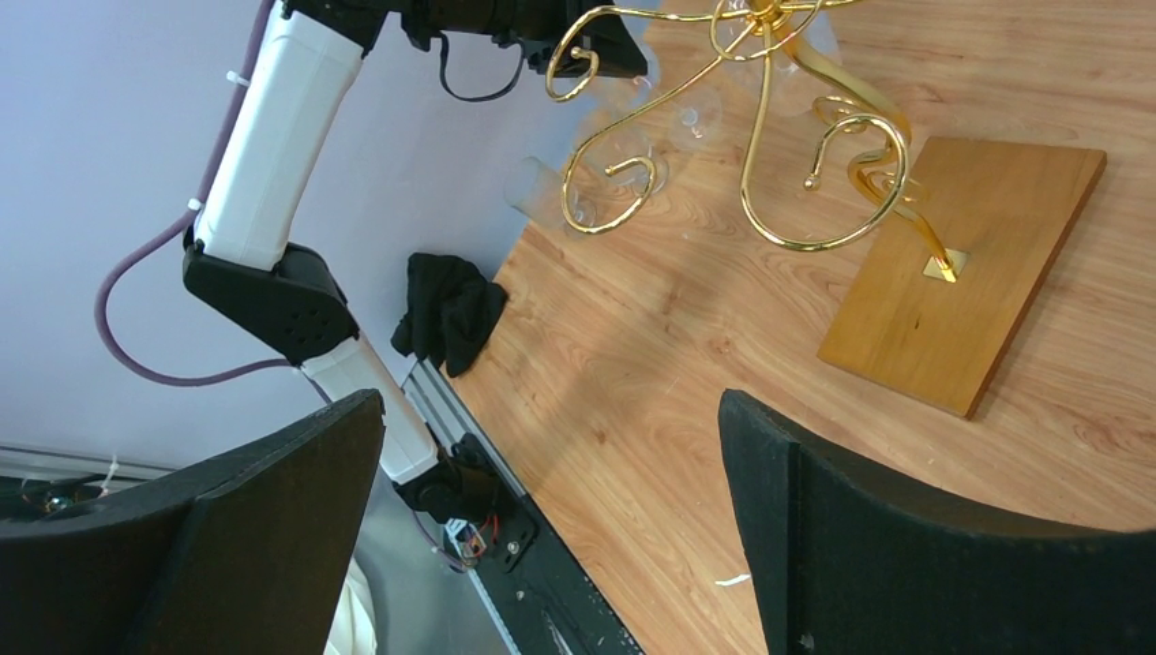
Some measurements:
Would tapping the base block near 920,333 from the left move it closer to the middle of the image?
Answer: no
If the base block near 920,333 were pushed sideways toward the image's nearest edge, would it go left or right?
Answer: right
